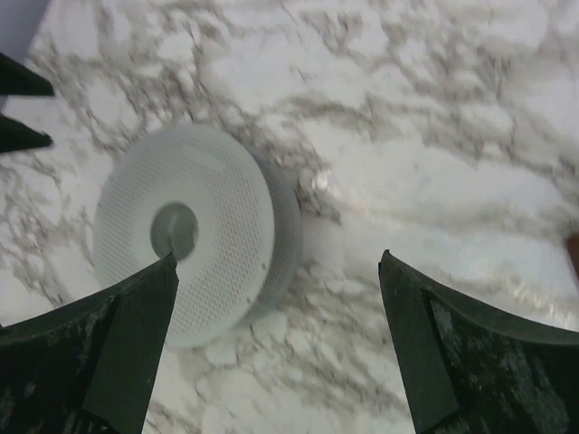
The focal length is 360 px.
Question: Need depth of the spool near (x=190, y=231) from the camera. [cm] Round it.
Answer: Somewhere near 34 cm.

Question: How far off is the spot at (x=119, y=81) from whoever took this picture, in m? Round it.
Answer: Around 0.45 m.

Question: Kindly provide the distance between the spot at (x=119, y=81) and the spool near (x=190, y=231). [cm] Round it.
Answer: 25 cm

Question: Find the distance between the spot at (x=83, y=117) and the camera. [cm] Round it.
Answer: I'd say 47 cm.

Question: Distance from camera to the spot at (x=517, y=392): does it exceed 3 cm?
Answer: yes

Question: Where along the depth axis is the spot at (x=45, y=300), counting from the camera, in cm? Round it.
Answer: Its depth is about 47 cm.

